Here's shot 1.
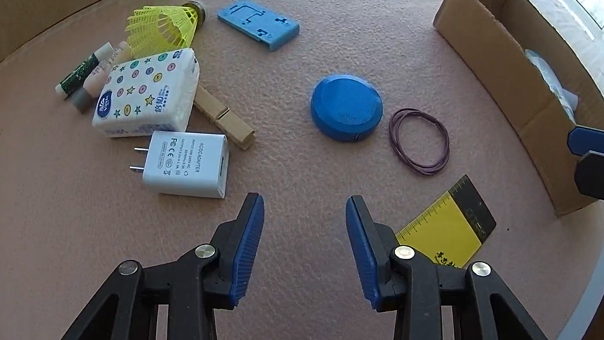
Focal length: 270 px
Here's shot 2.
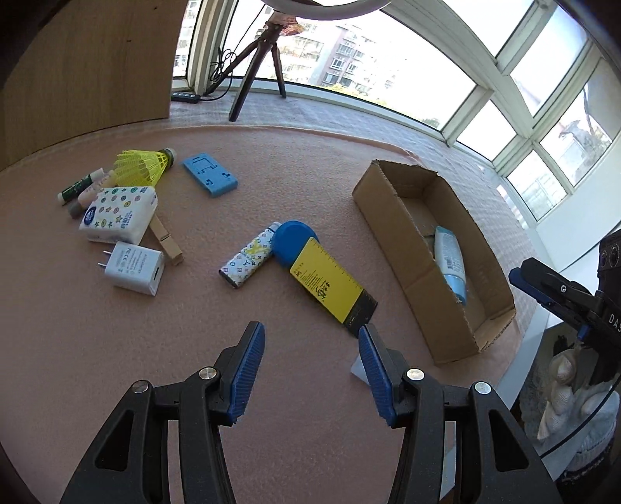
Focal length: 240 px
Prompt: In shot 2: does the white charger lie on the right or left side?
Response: left

